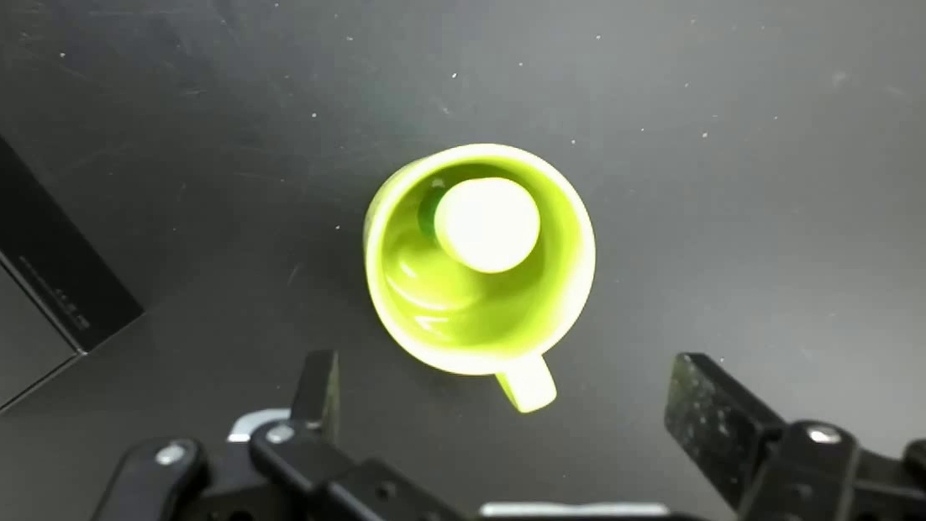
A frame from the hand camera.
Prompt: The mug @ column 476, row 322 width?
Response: Looks like 8.8cm.

